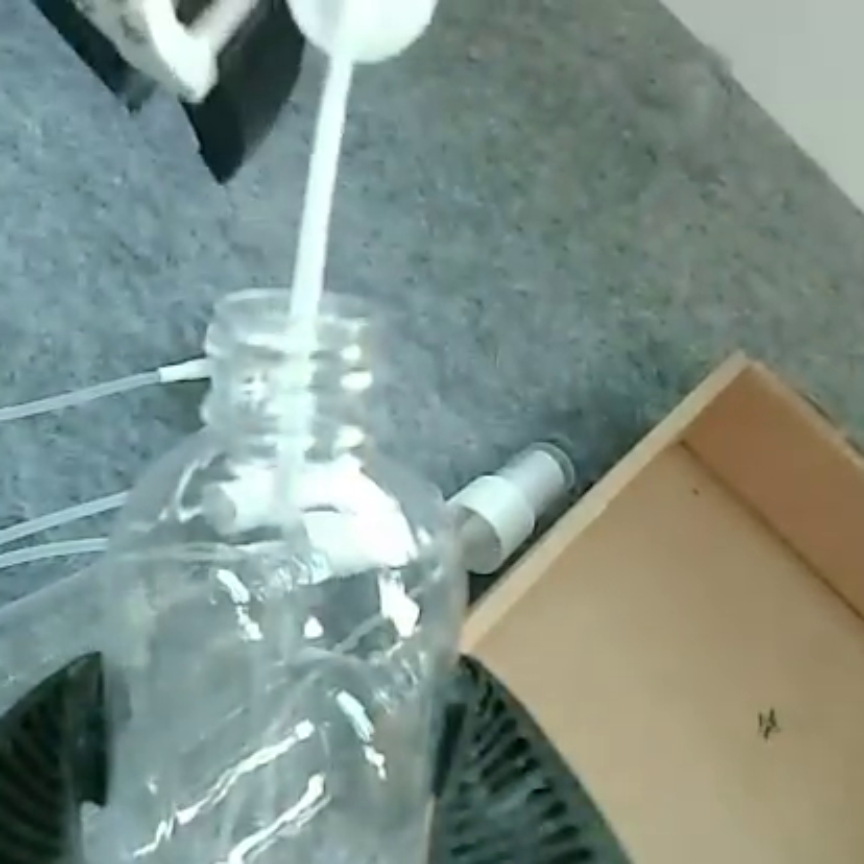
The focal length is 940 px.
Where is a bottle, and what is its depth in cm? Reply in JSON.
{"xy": [282, 631], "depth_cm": 11.8}
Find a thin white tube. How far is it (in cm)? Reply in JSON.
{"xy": [69, 547], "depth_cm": 23.4}
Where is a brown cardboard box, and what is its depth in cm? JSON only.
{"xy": [718, 635], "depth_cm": 27.5}
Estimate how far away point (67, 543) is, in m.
0.235
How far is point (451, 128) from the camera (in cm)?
33.9
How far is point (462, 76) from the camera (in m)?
0.353
